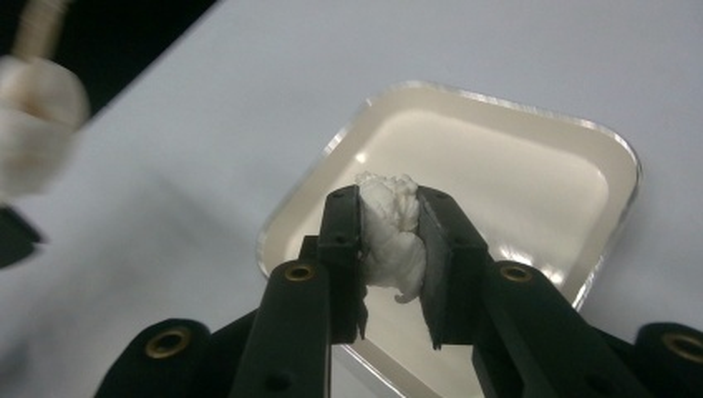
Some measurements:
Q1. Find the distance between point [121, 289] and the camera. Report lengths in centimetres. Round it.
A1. 25

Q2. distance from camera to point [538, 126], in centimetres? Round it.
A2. 19

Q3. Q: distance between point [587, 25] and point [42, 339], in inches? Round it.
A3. 17

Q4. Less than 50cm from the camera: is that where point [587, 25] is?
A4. yes

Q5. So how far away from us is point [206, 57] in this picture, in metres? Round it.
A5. 0.39

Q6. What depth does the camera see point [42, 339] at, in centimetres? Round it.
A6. 25

